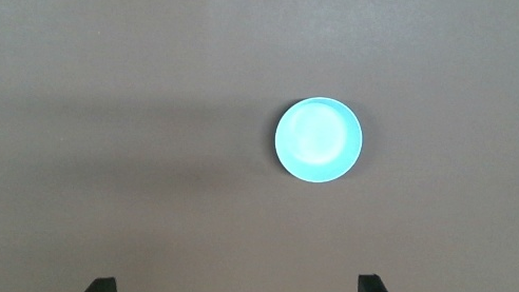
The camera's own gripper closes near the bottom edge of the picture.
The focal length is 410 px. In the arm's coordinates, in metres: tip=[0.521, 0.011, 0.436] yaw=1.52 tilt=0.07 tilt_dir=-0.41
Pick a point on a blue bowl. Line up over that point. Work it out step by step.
Blue bowl: at (318, 140)
Where the gripper would land: (262, 120)
Gap right in the image ≈ 0.080 m
Gap up in the image ≈ -0.030 m
Image right, in the arm's axes = (cos(yaw), sin(yaw)) = (cos(1.52), sin(1.52)) = (0.051, 0.999)
Image up, in the arm's axes = (-sin(yaw), cos(yaw)) = (-0.999, 0.051)
Move = gap right · image right + gap up · image up = 0.080 · (0.051, 0.999) + (-0.030) · (-0.999, 0.051) = (0.034, 0.078) m
New position = tip + move = (0.521, 0.011) + (0.034, 0.078) = (0.555, 0.089) m
Distance to move = √(0.034² + 0.078²) = 0.085 m
Lined up before the move (within 0.02 m)? 0.085 ≥ 0.02, so no
